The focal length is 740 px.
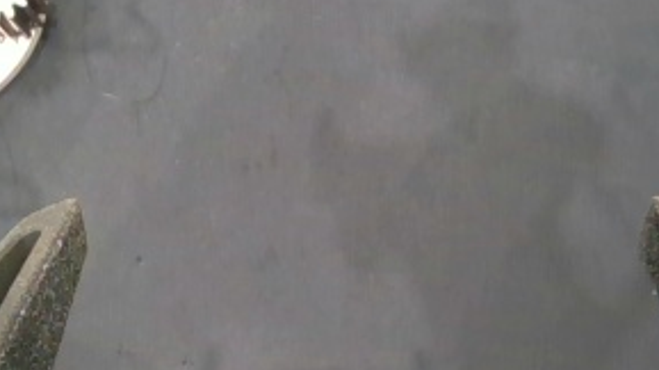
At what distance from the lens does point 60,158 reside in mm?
377

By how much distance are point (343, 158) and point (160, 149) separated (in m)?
0.094

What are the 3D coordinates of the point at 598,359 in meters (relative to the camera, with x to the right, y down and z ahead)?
(0.133, 0.087, 0.366)

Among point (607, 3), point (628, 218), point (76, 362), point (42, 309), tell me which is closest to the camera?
point (42, 309)

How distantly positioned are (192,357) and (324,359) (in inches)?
2.58

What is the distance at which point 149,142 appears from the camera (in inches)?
14.99

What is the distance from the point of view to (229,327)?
362 millimetres

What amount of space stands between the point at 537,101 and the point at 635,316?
4.70 inches

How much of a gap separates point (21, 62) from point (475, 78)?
235 mm

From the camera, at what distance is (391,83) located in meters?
0.393

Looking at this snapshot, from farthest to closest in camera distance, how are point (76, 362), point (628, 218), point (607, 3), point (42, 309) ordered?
point (607, 3)
point (628, 218)
point (76, 362)
point (42, 309)

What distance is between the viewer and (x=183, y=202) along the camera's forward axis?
0.375 metres

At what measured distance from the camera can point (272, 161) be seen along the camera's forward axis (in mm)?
381

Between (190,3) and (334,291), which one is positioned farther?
(190,3)

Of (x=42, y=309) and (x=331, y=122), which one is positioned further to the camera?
(x=331, y=122)

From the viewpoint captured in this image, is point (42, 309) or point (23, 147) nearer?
point (42, 309)

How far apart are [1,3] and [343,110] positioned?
18.2cm

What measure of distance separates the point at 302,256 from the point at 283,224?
19 mm

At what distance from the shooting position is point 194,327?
36.1cm

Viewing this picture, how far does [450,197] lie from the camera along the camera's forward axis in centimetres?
38.1

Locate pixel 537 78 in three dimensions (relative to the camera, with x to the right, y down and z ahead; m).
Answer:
(0.107, -0.054, 0.397)

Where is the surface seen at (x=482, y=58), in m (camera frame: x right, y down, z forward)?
(0.079, -0.065, 0.398)

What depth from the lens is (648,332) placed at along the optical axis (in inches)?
14.58
